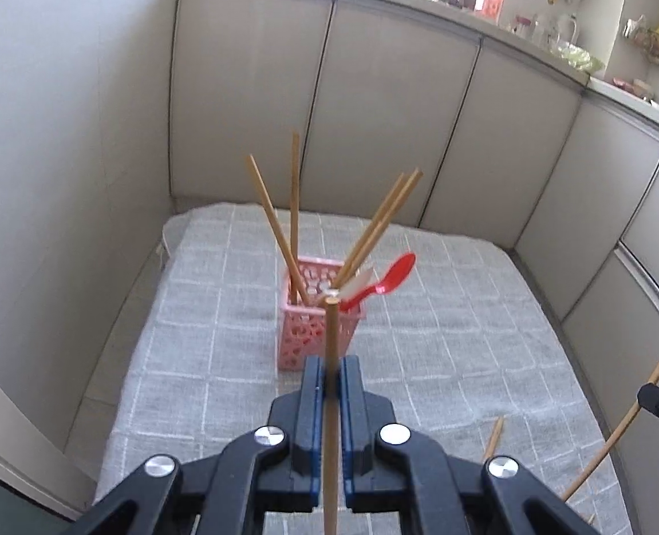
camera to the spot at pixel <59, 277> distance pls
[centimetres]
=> 44.2 cm
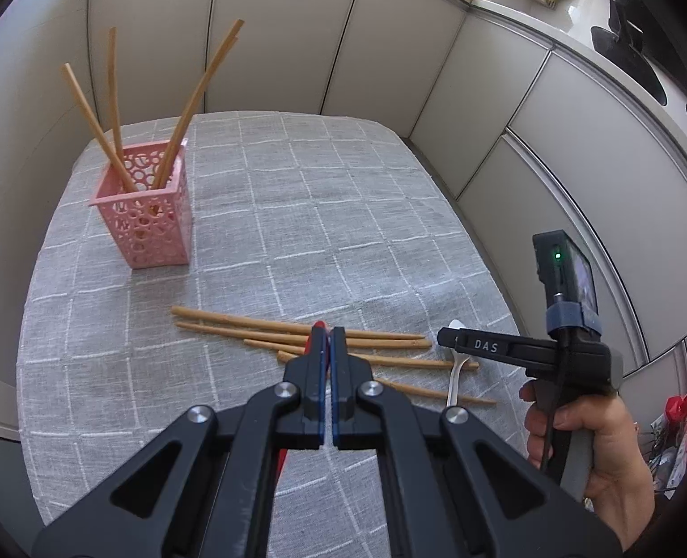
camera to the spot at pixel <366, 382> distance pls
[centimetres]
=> 8.3 cm
